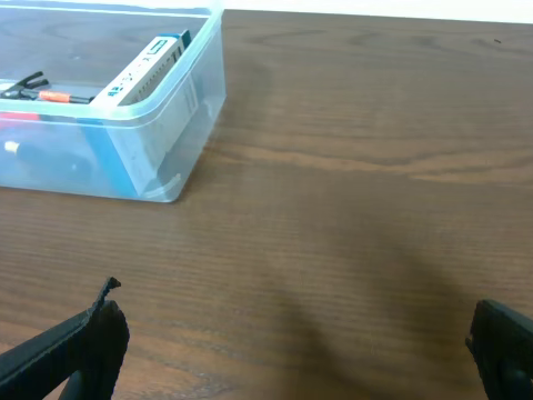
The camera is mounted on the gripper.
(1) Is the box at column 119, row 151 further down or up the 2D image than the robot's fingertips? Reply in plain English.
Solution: In the 2D image, the box at column 119, row 151 appears further up.
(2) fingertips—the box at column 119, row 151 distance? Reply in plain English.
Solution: Distance is 8.1 in.
